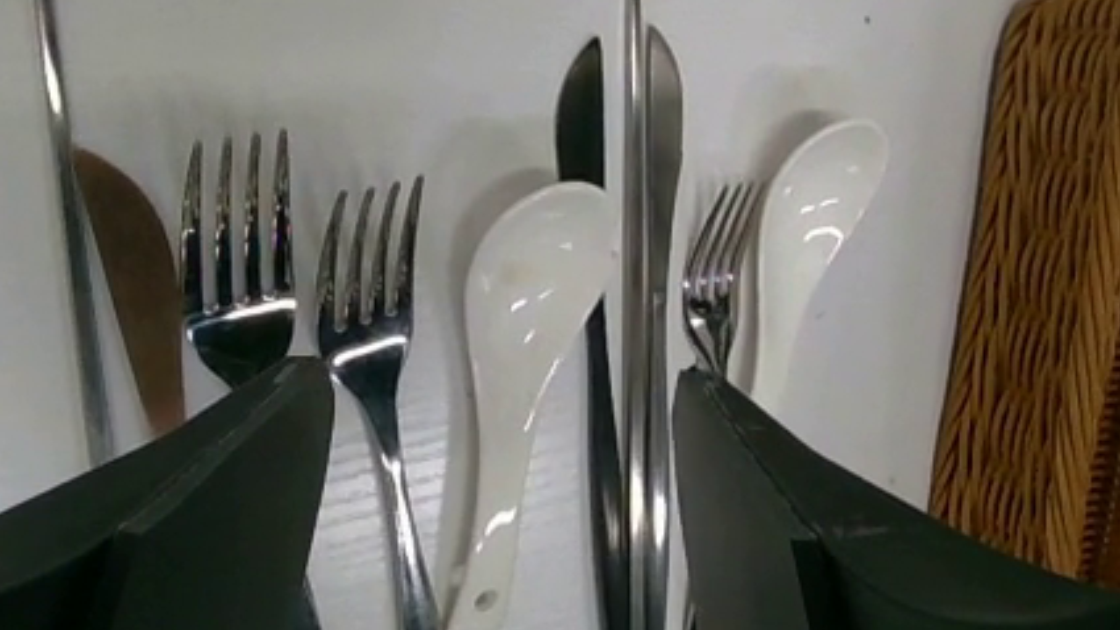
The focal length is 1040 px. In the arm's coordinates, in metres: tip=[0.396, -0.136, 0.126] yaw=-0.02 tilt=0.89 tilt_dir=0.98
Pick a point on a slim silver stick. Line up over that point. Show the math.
Slim silver stick: pixel (93, 386)
Where the gripper would land: (248, 275)
Error right in the image ≈ -0.035 m
Error up in the image ≈ -0.022 m
Image right, in the arm's axes = (cos(yaw), sin(yaw)) = (cos(-0.02), sin(-0.02)) = (1.000, -0.020)
Image up, in the arm's axes = (-sin(yaw), cos(yaw)) = (0.020, 1.000)
Move = error right · image right + error up · image up = -0.035 · (1.000, -0.020) + (-0.022) · (0.020, 1.000) = (-0.035, -0.021) m
New position = tip + move = (0.396, -0.136) + (-0.035, -0.021) = (0.361, -0.157) m
Distance to move = √((-0.035)² + (-0.021)²) = 0.041 m
Lined up before the move (within 0.02 m)? 0.041 ≥ 0.02, so no
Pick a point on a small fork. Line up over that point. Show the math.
Small fork: pixel (367, 325)
Where the gripper would land: (248, 275)
Error right in the image ≈ 0.030 m
Error up in the image ≈ -0.015 m
Image right, in the arm's axes = (cos(yaw), sin(yaw)) = (cos(-0.02), sin(-0.02)) = (1.000, -0.020)
Image up, in the arm's axes = (-sin(yaw), cos(yaw)) = (0.020, 1.000)
Move = error right · image right + error up · image up = 0.030 · (1.000, -0.020) + (-0.015) · (0.020, 1.000) = (0.030, -0.016) m
New position = tip + move = (0.396, -0.136) + (0.030, -0.016) = (0.426, -0.152) m
Distance to move = √(0.030² + (-0.016)²) = 0.034 m
Lined up before the move (within 0.02 m)? 0.034 ≥ 0.02, so no
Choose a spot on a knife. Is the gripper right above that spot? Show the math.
Knife: pixel (578, 127)
Where the gripper would land: (248, 275)
Error right in the image ≈ 0.093 m
Error up in the image ≈ 0.033 m
Image right, in the arm's axes = (cos(yaw), sin(yaw)) = (cos(-0.02), sin(-0.02)) = (1.000, -0.020)
Image up, in the arm's axes = (-sin(yaw), cos(yaw)) = (0.020, 1.000)
Move = error right · image right + error up · image up = 0.093 · (1.000, -0.020) + 0.033 · (0.020, 1.000) = (0.094, 0.031) m
New position = tip + move = (0.396, -0.136) + (0.094, 0.031) = (0.490, -0.105) m
Distance to move = √(0.094² + 0.031²) = 0.099 m
Lined up (within 0.02 m)? 0.099 ≥ 0.02, so no
